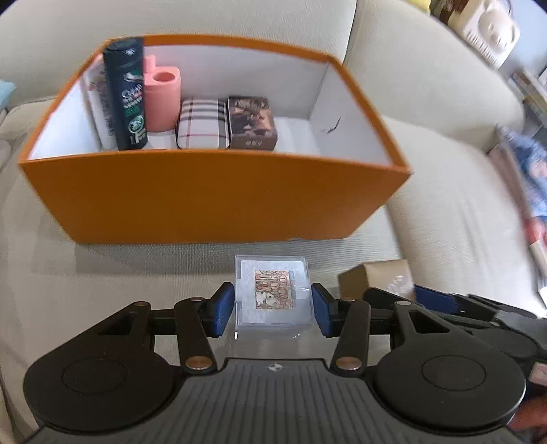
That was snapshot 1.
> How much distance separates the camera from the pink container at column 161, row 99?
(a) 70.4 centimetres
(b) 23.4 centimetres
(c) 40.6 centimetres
(b) 23.4 centimetres
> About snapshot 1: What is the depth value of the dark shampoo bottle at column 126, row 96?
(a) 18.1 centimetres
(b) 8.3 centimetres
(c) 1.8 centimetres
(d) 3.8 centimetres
(a) 18.1 centimetres
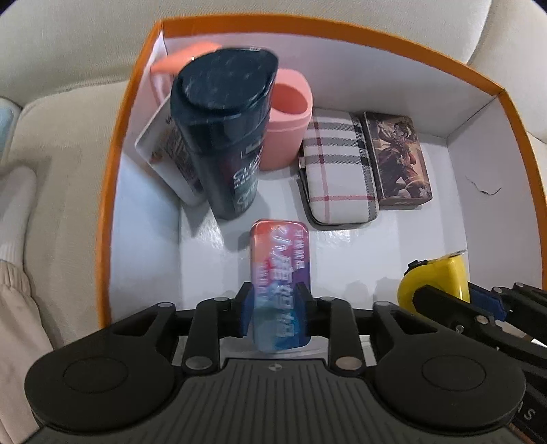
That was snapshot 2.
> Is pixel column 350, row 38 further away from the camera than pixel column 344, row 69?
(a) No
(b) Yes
(a) No
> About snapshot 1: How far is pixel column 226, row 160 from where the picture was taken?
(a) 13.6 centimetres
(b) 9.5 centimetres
(a) 13.6 centimetres
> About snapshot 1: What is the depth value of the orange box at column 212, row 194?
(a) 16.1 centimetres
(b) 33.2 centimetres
(a) 16.1 centimetres
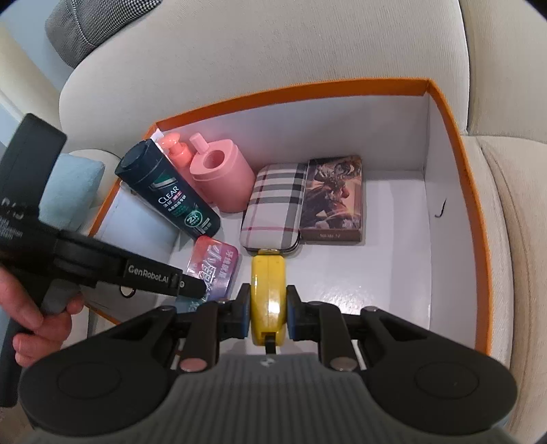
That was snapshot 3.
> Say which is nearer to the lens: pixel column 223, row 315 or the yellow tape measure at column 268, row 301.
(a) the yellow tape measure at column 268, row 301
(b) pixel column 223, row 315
(b) pixel column 223, row 315
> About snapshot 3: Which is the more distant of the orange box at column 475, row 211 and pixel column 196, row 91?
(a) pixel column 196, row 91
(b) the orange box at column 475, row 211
(a) pixel column 196, row 91
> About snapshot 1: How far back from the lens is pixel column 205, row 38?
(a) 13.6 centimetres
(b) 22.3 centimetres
(b) 22.3 centimetres
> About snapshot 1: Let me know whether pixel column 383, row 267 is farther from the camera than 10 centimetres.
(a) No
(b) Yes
(b) Yes
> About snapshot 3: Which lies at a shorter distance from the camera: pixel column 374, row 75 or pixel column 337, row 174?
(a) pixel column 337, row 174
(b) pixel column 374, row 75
(a) pixel column 337, row 174
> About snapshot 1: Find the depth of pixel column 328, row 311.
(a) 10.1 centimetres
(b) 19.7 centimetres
(a) 10.1 centimetres
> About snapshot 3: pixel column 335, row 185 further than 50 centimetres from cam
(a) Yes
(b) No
(b) No
